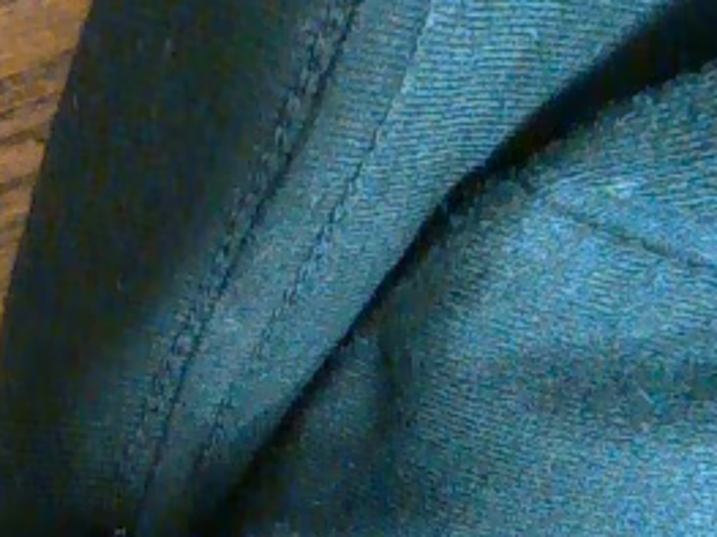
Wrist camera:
Measured from the camera, point (271, 516) is 4.0 inches away.
The picture puts point (366, 451) at a depth of 3.9 inches.
In camera coordinates, point (298, 249) has a depth of 3.5 inches.
